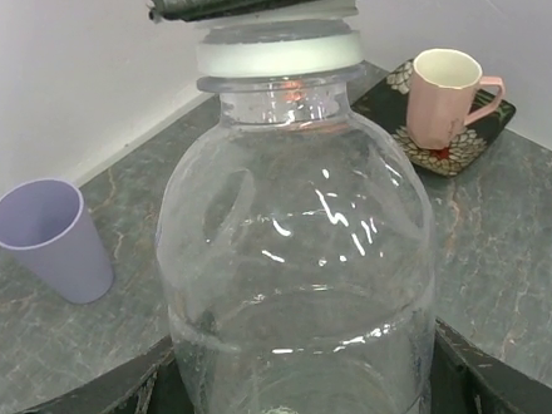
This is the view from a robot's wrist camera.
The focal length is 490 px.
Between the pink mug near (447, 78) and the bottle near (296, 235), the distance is 60.3 centimetres.
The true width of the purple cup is 8.4 centimetres.
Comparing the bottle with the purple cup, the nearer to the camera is the bottle.
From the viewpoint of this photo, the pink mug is 61.9 centimetres away.
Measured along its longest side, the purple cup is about 13.7 centimetres.
